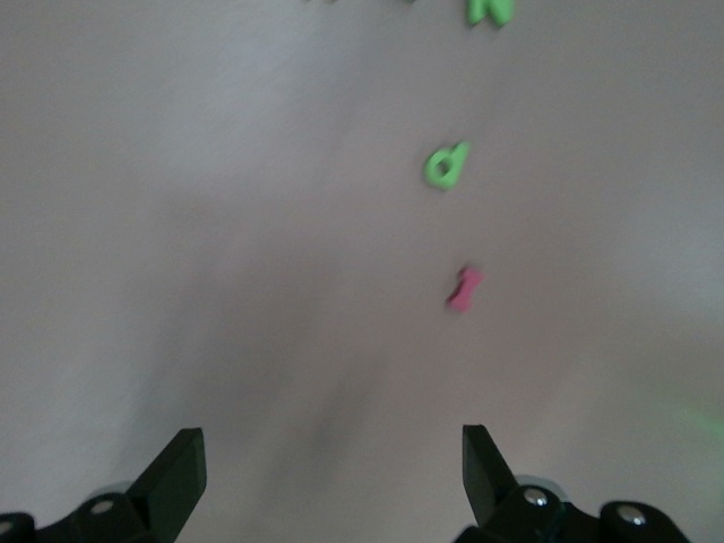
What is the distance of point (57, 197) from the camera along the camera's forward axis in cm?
26.0

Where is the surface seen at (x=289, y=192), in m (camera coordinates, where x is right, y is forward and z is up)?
(-0.051, 0.294, 0.054)

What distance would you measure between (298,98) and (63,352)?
223 mm

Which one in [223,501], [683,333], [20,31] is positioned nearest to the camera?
[20,31]

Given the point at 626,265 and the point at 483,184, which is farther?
the point at 626,265

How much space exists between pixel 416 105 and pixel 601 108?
15.3cm

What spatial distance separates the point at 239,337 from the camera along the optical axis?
307 mm

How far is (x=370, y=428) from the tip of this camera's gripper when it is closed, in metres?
0.199

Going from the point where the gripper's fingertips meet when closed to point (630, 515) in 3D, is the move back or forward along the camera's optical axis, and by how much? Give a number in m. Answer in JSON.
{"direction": "back", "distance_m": 0.070}

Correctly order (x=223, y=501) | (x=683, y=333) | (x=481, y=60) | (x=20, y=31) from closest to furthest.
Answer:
(x=20, y=31), (x=481, y=60), (x=223, y=501), (x=683, y=333)

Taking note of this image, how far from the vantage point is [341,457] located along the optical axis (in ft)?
1.149

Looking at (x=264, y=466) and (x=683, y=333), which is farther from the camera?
(x=683, y=333)

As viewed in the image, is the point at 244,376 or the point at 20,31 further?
the point at 244,376

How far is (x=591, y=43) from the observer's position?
1.063 ft

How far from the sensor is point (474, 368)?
36.3cm

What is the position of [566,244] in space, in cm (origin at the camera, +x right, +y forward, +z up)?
(16.6, 35.9, 2.3)

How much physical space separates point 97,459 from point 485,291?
0.309m

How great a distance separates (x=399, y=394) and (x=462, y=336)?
6.8 cm

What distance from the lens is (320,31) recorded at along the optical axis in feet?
0.907

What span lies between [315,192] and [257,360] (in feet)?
0.414

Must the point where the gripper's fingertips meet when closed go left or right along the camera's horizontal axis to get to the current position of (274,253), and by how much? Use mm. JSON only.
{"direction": "left", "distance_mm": 51}

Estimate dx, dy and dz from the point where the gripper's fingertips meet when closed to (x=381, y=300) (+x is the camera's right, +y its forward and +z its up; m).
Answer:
(0.024, 0.165, 0.040)

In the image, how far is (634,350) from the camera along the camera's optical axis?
15.89 inches

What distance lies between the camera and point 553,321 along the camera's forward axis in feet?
1.224

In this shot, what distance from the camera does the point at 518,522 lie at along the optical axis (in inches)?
3.75

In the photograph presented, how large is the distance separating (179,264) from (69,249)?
64mm

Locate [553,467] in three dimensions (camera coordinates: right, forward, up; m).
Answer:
(0.180, 0.412, -0.185)
